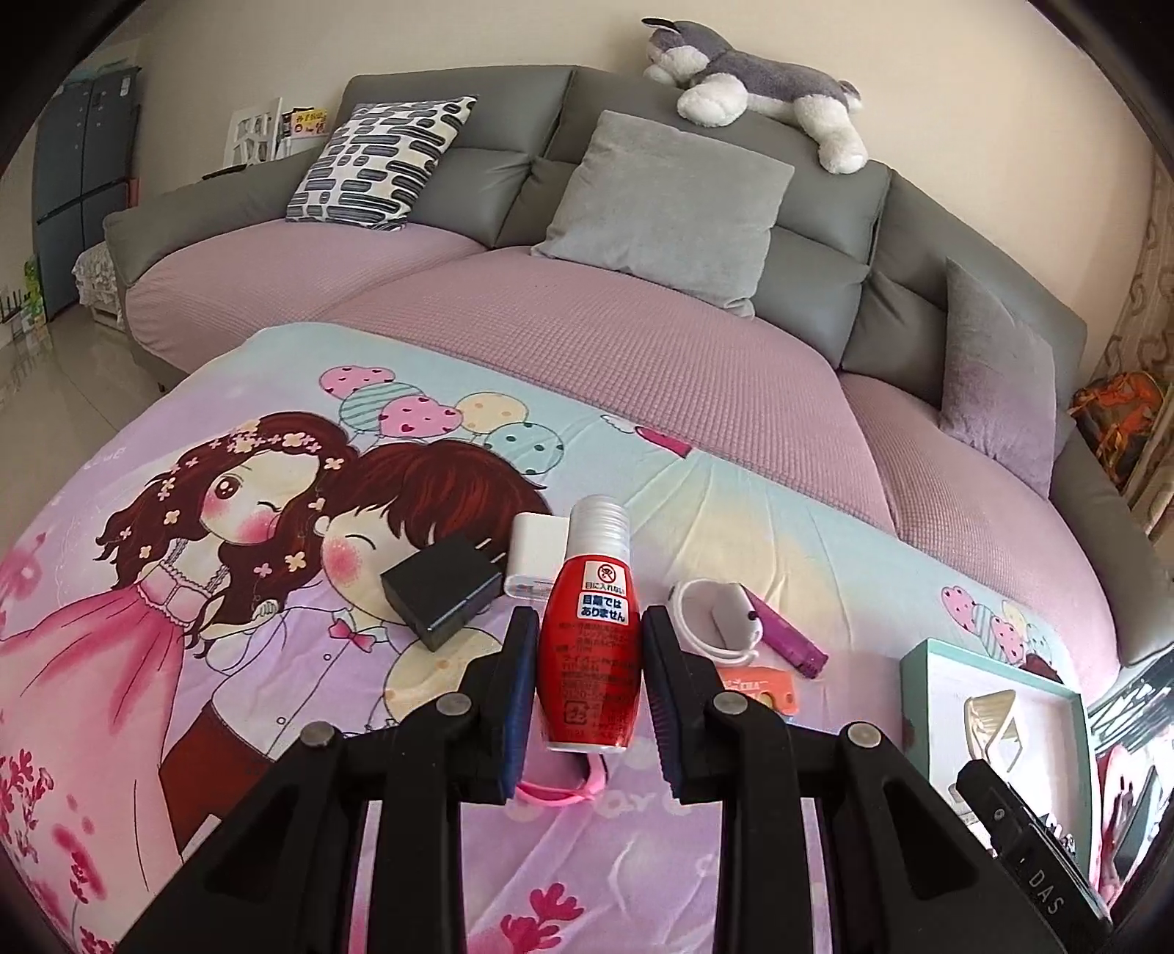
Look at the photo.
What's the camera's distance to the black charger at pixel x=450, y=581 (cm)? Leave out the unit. 21.5
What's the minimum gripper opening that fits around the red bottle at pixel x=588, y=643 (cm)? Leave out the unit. 2.5
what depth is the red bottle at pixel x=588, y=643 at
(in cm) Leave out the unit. 10.7
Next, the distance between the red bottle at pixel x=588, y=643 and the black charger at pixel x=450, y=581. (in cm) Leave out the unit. 12.7
